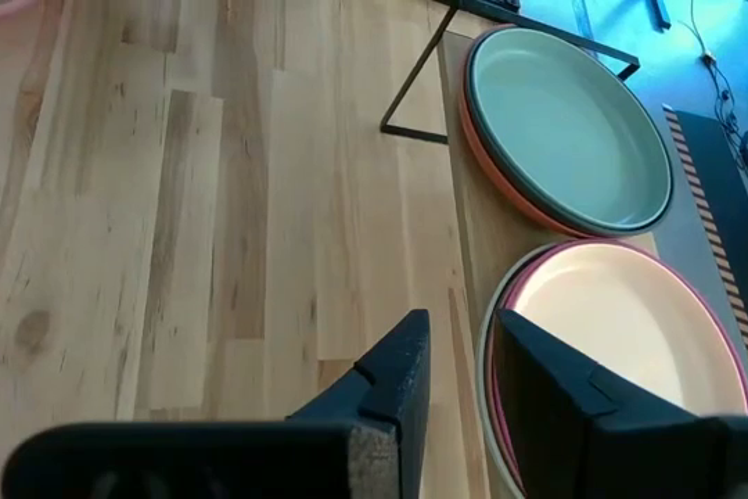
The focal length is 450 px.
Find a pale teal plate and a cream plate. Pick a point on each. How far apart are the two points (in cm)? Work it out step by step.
Pale teal plate: pixel (570, 132), depth ≈ 37.2 cm
Cream plate: pixel (625, 345), depth ≈ 30.9 cm
Gap across the image ≈ 16.5 cm
Depth gap = 37.2 − 30.9 = 6.3 cm
Straight-line distance = √(gap across the image² + depth gap²) = √(16.5² + 6.3²) = 17.7 cm
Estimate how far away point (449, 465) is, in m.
0.406
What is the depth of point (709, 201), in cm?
232.8
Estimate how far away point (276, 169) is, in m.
0.430
